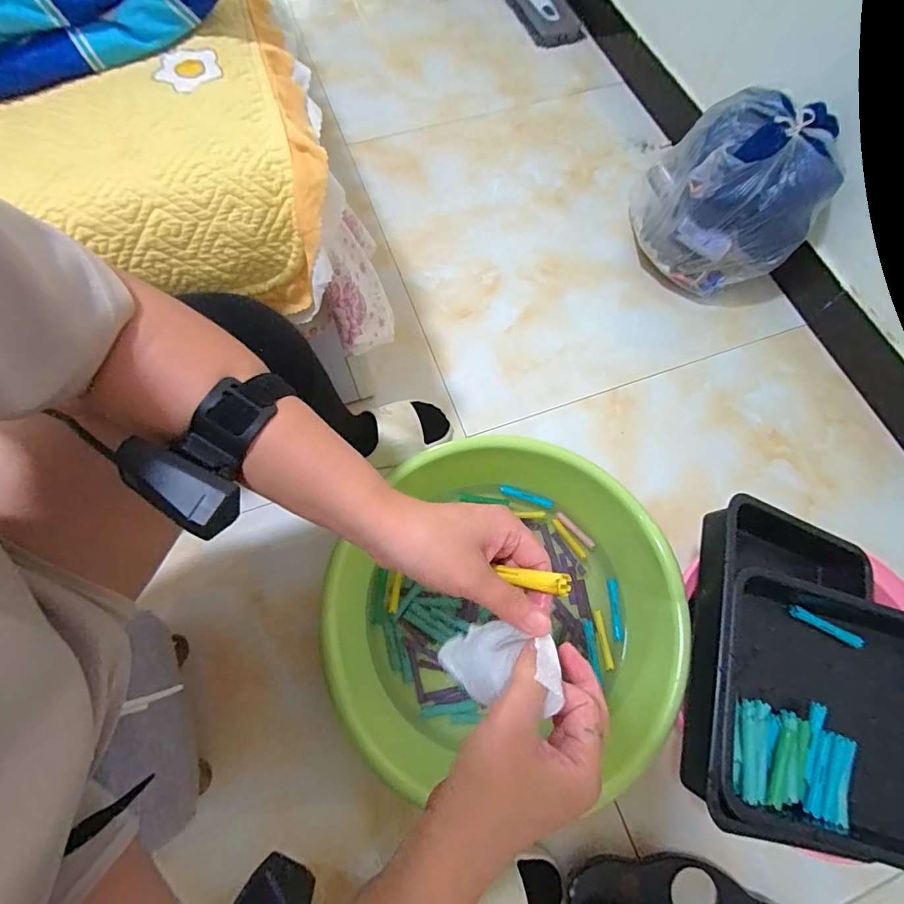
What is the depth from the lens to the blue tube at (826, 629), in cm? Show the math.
Edge pixels: (788, 608), (864, 647)
Physical size across the view ≈ 10.9 cm
Size in the image = √((864 - 788)² + (647 - 608)²) = 85 px
Focal length ≈ 460 px
Depth = focal length · physical size / size in the image = 460 · 10.9 / 85 = 59.0 cm
